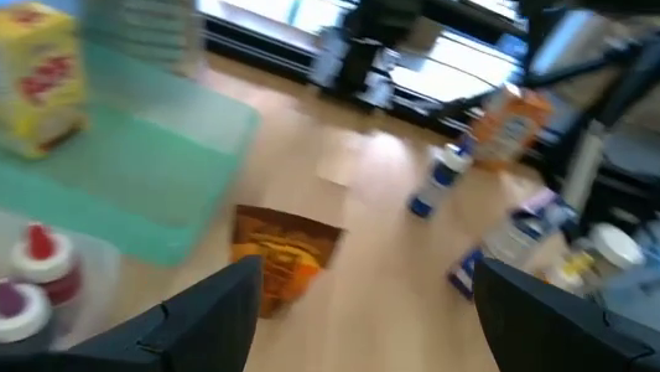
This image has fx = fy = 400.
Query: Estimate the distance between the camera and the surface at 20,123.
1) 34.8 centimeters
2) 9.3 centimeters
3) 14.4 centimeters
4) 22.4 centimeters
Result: 1
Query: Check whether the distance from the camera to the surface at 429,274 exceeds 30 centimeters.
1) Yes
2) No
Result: 1
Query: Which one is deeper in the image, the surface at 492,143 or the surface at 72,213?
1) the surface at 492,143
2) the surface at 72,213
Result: 1
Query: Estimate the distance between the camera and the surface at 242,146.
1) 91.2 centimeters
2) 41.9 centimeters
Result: 2
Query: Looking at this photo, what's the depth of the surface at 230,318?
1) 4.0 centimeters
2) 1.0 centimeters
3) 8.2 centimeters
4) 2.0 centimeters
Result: 3
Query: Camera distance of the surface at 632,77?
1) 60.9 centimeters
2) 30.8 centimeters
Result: 2
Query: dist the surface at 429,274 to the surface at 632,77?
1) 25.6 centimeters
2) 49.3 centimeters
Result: 1
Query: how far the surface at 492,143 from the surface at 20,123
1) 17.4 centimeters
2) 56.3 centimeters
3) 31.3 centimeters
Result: 2
